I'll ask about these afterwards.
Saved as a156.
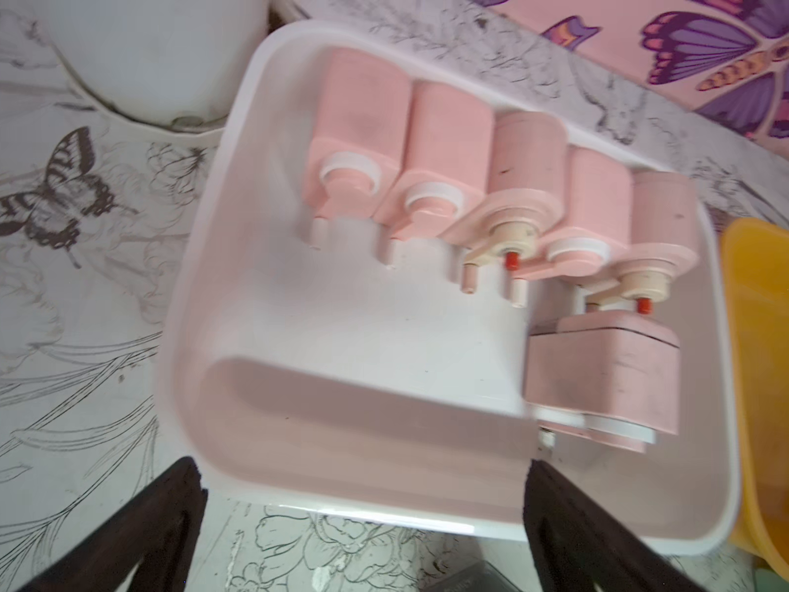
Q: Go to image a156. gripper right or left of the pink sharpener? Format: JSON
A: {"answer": "left"}
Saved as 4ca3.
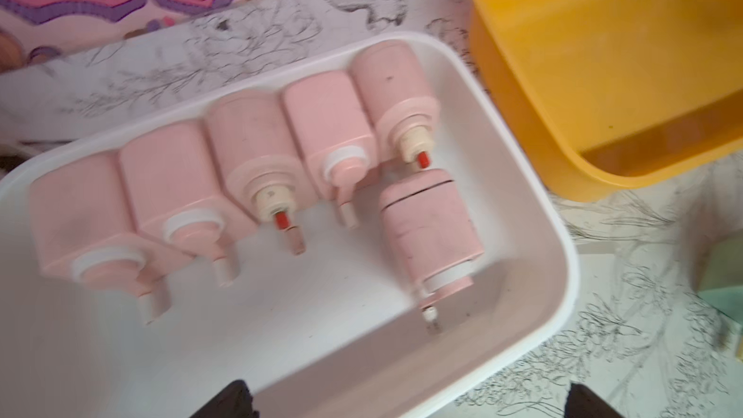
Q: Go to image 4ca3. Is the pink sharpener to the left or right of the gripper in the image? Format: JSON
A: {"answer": "left"}
